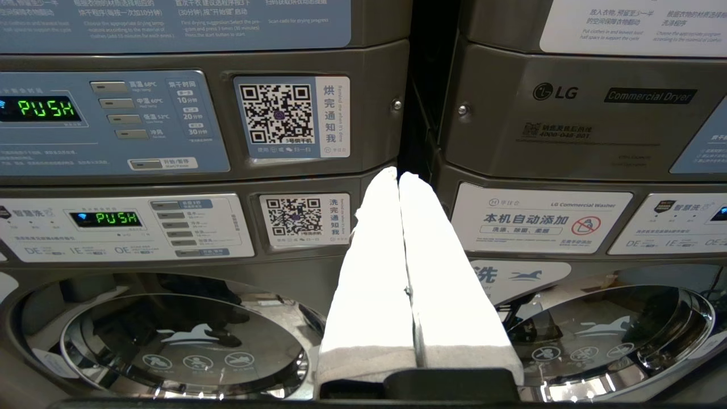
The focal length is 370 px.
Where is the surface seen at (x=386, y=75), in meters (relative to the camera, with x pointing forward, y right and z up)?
(0.330, 0.019, 0.117)

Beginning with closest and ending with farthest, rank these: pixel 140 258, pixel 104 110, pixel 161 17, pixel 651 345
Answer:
1. pixel 161 17
2. pixel 104 110
3. pixel 140 258
4. pixel 651 345

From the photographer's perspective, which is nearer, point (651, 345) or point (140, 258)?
point (140, 258)

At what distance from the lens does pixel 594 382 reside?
76.2cm

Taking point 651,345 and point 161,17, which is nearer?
point 161,17

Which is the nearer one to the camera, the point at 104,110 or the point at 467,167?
the point at 104,110

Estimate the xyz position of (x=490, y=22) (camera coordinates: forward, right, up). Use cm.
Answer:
(30.1, 10.2, 15.0)

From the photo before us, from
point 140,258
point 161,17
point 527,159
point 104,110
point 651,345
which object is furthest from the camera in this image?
point 651,345

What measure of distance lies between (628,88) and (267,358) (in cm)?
66.3

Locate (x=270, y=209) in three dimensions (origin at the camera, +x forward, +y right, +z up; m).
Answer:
(0.416, -0.105, -0.003)

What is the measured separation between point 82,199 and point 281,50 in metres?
0.27

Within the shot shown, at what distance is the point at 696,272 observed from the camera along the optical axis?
1.750 ft

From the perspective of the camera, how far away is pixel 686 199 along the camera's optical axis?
1.353 ft

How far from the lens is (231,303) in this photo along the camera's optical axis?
55.2 centimetres

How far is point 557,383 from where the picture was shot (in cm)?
75.0

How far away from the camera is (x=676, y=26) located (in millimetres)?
286

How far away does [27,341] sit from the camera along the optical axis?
1.980 feet

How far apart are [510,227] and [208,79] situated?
0.36 metres

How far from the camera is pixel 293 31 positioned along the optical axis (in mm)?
287

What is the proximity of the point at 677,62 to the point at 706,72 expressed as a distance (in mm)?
30

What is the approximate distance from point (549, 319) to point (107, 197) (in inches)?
26.07

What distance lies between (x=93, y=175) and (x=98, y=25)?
0.15 m

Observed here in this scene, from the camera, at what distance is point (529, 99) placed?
331 millimetres
